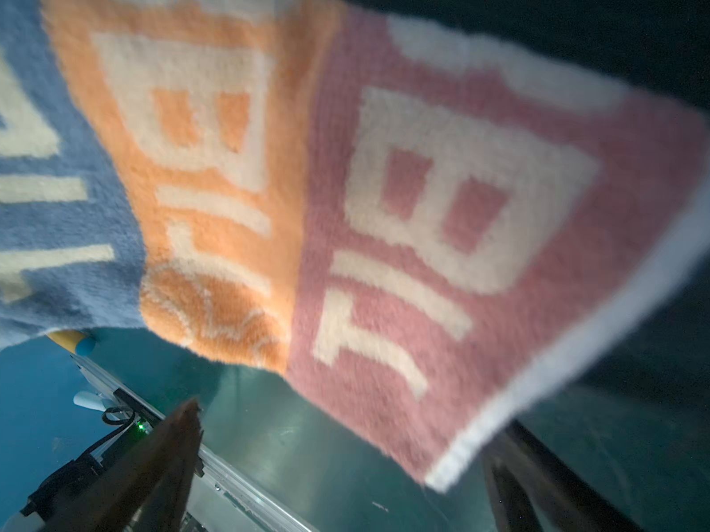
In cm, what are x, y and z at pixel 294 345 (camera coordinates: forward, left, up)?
(11.1, 2.3, -2.7)

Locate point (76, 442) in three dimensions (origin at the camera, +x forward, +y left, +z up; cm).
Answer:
(63.8, 62.7, -37.2)

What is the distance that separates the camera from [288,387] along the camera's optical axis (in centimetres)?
18.4

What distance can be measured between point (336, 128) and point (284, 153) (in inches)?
0.60

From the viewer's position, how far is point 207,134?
2.93 inches

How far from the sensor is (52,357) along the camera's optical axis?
0.560 meters

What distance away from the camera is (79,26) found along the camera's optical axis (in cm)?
6.1

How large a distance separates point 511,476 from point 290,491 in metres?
0.260

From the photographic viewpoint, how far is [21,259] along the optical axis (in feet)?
0.341

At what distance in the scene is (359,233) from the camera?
0.081m

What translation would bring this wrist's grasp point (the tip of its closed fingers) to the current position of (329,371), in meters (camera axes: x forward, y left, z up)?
(0.013, 0.000, 0.010)

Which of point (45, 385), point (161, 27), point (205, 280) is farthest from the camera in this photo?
point (45, 385)

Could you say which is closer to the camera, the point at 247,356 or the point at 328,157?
the point at 328,157

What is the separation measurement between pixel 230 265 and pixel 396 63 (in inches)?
3.04

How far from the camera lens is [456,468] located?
102 millimetres

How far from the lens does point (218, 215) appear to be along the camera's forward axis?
9.1 centimetres

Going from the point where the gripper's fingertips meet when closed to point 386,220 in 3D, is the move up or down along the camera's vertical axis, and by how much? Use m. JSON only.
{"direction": "up", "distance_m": 0.056}

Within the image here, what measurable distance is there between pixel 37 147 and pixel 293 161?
8.0 centimetres

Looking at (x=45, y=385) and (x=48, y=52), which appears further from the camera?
(x=45, y=385)

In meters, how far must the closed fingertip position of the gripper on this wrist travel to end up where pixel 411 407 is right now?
0.028

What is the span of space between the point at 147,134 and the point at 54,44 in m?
0.025

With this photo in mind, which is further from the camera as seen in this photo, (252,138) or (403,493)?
(403,493)

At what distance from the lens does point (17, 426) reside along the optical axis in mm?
536

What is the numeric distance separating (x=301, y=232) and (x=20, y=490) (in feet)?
3.009

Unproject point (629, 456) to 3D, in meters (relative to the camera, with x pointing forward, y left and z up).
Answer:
(0.101, -0.082, -0.054)

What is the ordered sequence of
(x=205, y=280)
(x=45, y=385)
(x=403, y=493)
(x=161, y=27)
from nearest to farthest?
(x=161, y=27) < (x=205, y=280) < (x=403, y=493) < (x=45, y=385)

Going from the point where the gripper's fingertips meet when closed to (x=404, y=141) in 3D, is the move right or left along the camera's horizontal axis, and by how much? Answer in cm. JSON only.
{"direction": "right", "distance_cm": 2.0}
